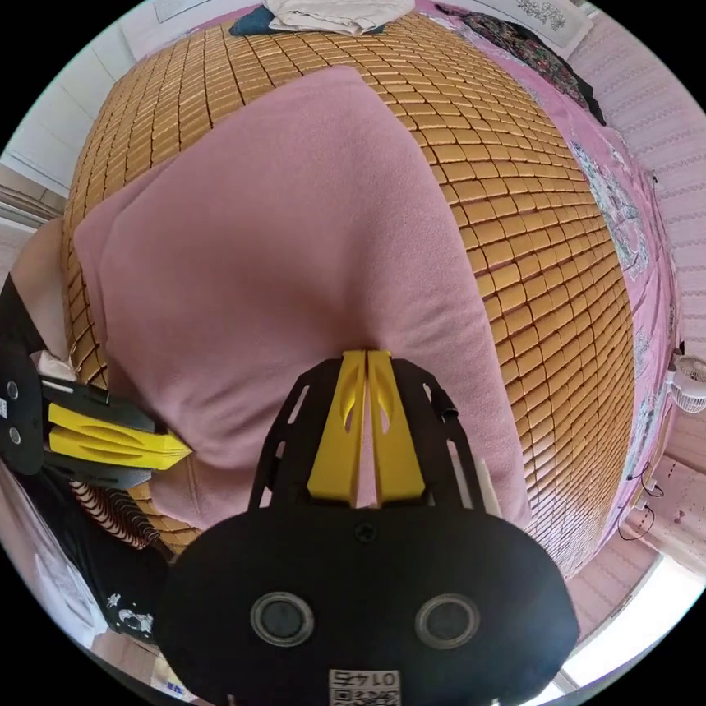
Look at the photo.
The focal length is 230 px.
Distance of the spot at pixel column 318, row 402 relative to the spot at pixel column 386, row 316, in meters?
The distance is about 0.079m.
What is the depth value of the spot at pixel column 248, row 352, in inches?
The camera is 5.6in from the spot at pixel column 248, row 352.
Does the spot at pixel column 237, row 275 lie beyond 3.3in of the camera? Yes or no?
yes
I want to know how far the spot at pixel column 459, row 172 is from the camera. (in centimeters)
It's roughly 14.9cm from the lens.
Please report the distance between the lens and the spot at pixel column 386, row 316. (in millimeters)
The depth is 144mm.
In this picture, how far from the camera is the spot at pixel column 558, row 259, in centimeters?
Approximately 16.8cm.
